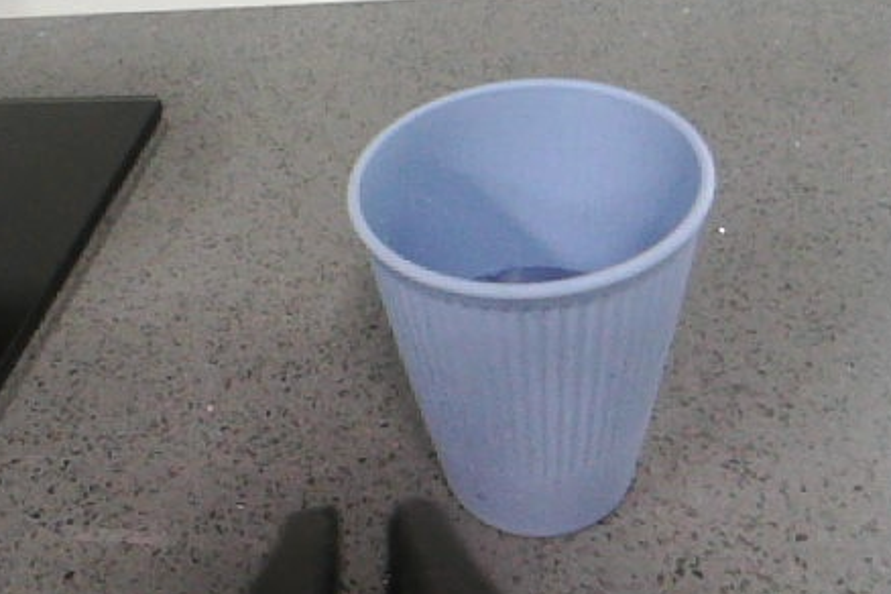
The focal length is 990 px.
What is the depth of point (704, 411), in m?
0.308
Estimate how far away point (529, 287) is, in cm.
20.2
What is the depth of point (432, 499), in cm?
29.8
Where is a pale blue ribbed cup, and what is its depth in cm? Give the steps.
Pixel: (544, 175)
Edge pixels: (449, 481), (562, 79)
Apparent size = √((562 − 449)² + (481 − 79)²) = 418 px
Real size ≈ 11.2 cm
Depth = focal length × real size ÷ apparent size = 990 × 11.2 ÷ 418 = 26.5 cm
